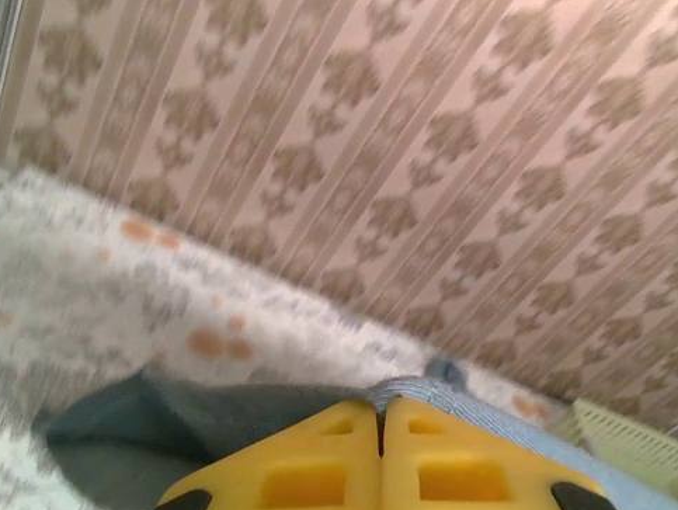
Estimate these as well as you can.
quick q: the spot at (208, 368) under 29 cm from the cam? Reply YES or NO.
NO.
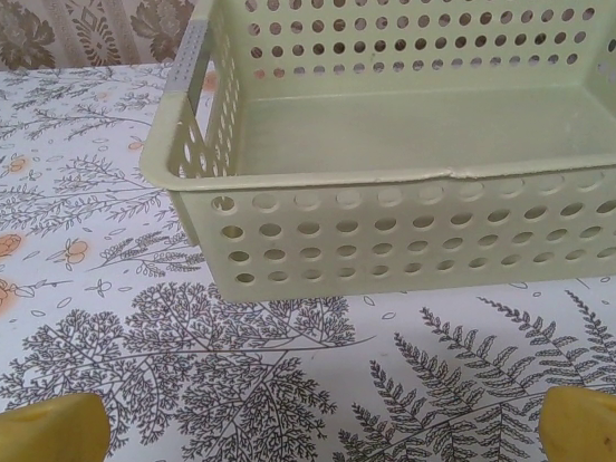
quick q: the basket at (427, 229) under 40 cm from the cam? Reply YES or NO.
YES.
